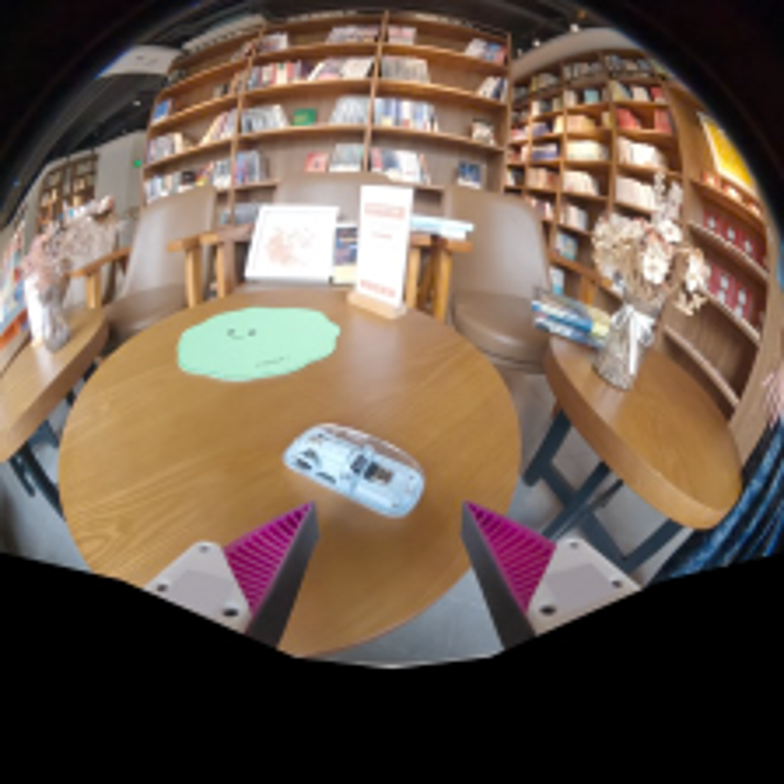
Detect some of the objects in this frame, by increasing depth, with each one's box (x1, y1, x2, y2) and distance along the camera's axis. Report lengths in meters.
1. glass vase: [595, 290, 665, 388], 0.360 m
2. green placemat: [178, 308, 340, 382], 0.404 m
3. white sign stand: [350, 186, 413, 318], 0.459 m
4. book: [532, 315, 606, 350], 0.545 m
5. book: [532, 287, 612, 340], 0.552 m
6. brown leather chair: [74, 186, 217, 346], 0.912 m
7. white framed picture: [245, 203, 340, 284], 0.931 m
8. book: [332, 224, 357, 284], 0.947 m
9. brown leather chair: [444, 186, 550, 374], 1.075 m
10. book: [329, 144, 364, 172], 1.450 m
11. book: [304, 150, 329, 172], 1.631 m
12. book: [455, 161, 483, 189], 1.635 m

